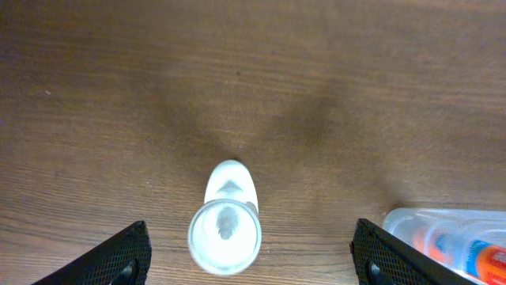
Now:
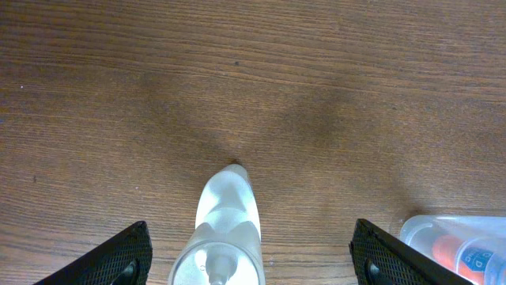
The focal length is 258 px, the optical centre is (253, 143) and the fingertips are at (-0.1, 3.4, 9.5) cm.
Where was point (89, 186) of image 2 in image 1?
[105, 180]
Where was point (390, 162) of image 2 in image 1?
[374, 161]
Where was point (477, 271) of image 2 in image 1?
[447, 253]
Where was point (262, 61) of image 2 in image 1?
[261, 71]
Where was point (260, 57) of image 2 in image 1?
[259, 68]
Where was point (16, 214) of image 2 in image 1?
[39, 206]
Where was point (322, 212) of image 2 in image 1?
[314, 205]
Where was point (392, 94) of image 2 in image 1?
[375, 101]
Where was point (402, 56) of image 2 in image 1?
[384, 68]
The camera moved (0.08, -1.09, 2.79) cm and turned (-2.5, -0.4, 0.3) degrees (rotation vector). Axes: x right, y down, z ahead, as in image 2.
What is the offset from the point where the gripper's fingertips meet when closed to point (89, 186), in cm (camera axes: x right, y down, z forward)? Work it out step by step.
Match in image 1: (105, 180)
Lens distortion: small
Without the rotation = (105, 180) rotated by (2.5, 0.4, -0.3) degrees = (108, 169)
Disparity in x = 108 - 89 = 19 px
Pixels from centre = 108 - 253 = -145 px
Depth = (focal length · move right - pixels from centre · move ahead) / disparity = (258 · 0.08 - (-145) · 2.79) / 19 = (20.64 - (-404.55)) / 19 = 425.19 / 19 = 22.4 cm
Right of the camera ≈ -14.4 cm
Down from the camera ≈ 3.8 cm
From the fingertips = (right, down, depth) - fingertips = (-14.4, 3.8, 22.4) - (-0.1, 3.4, 9.5) = (-14.3, 0.4, 12.9) cm
Between the fingers? no
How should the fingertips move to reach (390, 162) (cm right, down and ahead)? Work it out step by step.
Match in image 1: (374, 161)
Lens distortion: small
Without the rotation = (374, 161) rotated by (2.5, 0.4, -0.3) degrees = (376, 149)
Disparity in x = 376 - 390 = -14 px
Pixels from centre = 376 - 253 = 123 px
Depth = (focal length · move right - pixels from centre · move ahead) / disparity = (258 · 0.08 - 123 · 2.79) / (-14) = (20.64 - 343.17) / (-14) = -322.53 / (-14) = 23.0 cm
Right of the camera ≈ 12.4 cm
Down from the camera ≈ 1.8 cm
From the fingertips = (right, down, depth) - fingertips = (12.4, 1.8, 23.0) - (-0.1, 3.4, 9.5) = (12.5, -1.6, 13.5) cm
Between the fingers? no
